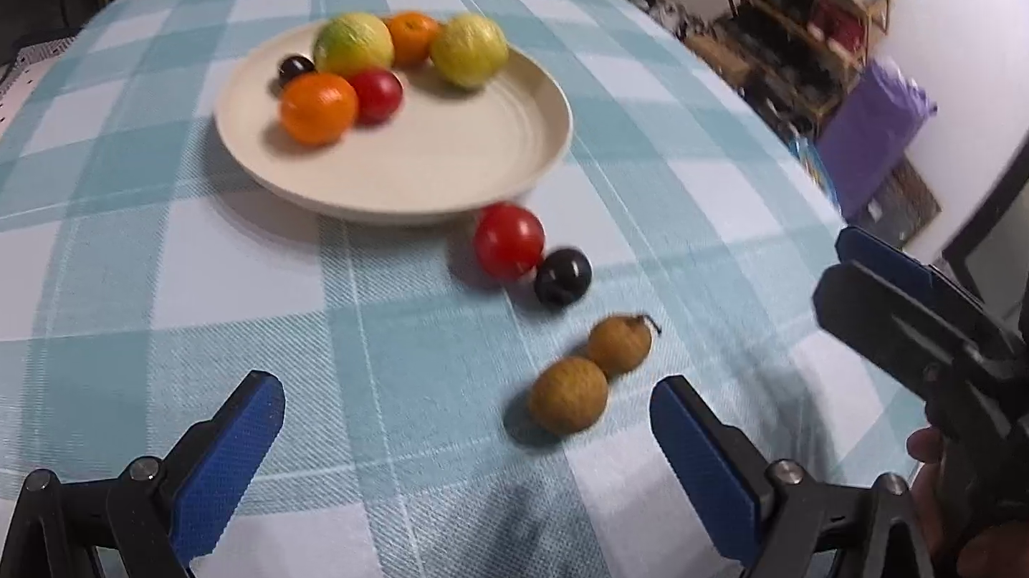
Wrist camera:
The answer for where the cream plate located at 464,172 is vertically in the image relative to the dark plum located at 562,276 is up.
For the red tomato located at 509,240 to end up where the cream plate located at 464,172 is, the camera-frame move is 1.8 cm left, 3.6 cm up and 5.4 cm forward.
